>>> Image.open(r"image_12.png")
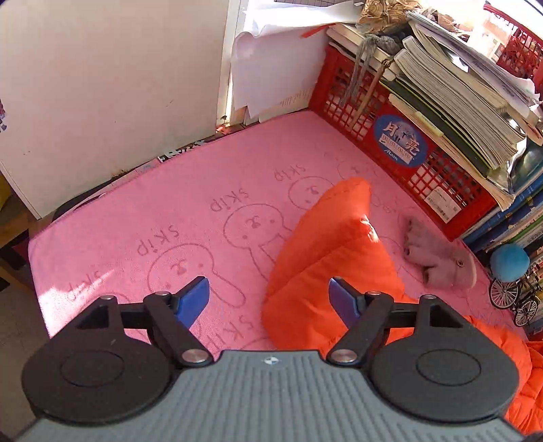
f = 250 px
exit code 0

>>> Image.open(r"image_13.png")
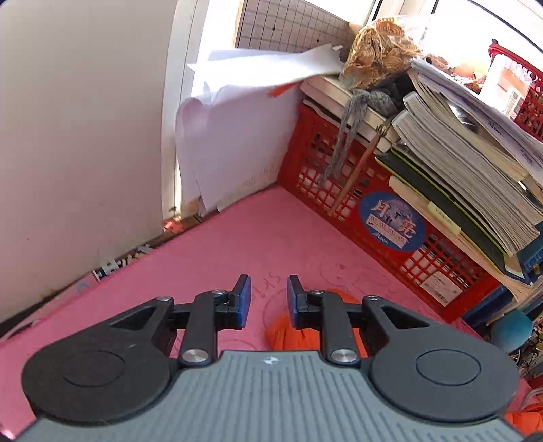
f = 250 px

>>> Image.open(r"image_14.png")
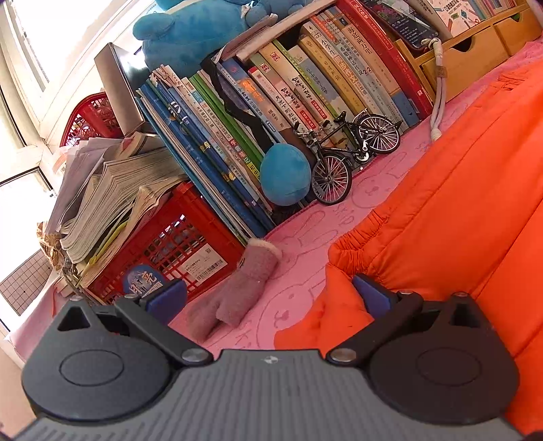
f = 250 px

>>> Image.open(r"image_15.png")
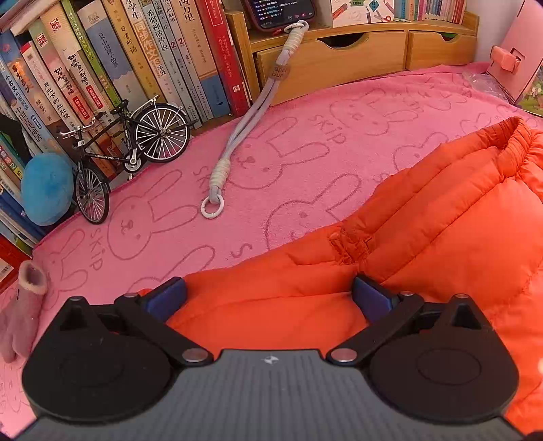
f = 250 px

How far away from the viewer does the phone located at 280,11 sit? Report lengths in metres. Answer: 0.202 meters.
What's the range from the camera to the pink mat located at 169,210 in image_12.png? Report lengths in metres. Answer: 0.283 meters.
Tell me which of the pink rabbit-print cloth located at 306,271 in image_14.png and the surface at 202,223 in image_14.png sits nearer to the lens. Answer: The pink rabbit-print cloth located at 306,271 in image_14.png.
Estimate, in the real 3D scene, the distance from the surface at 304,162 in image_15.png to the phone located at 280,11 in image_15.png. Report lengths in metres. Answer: 0.172 meters.
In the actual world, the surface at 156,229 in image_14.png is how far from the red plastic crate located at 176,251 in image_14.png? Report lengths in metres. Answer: 0.043 meters.
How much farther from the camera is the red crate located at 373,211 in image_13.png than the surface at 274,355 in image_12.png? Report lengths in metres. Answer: 0.273 meters.
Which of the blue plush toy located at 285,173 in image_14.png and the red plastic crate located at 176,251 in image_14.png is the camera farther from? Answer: The red plastic crate.
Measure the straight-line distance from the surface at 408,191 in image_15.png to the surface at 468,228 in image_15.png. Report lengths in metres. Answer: 0.045 meters.
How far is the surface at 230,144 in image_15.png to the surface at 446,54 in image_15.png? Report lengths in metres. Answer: 0.411 meters.
